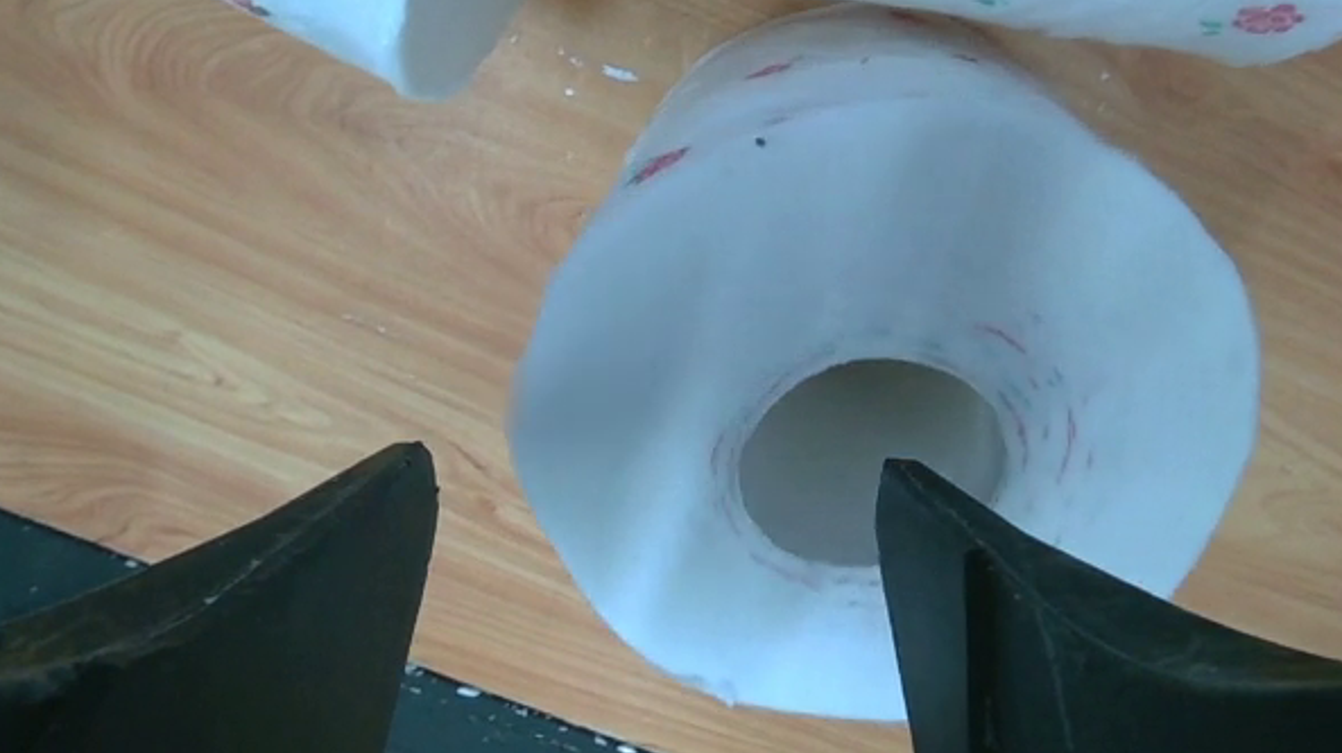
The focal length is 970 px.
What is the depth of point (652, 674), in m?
0.323
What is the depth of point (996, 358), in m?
0.136
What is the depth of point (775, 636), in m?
0.160
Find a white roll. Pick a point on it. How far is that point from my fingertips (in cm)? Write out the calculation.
Where the fingertips would meet: pixel (650, 469), depth ≈ 14.9 cm
White roll: pixel (881, 272), depth ≈ 13.2 cm
Ahead = object depth − fingertip depth = 13.2 − 14.9 = -1.7 cm
Right of the fingertips ≈ 3.2 cm
Down from the fingertips ≈ -2.9 cm
Straight-line distance = √(ahead² + right² + down²) = √((-1.7)² + 3.2² + (-2.9)²) = 4.6 cm
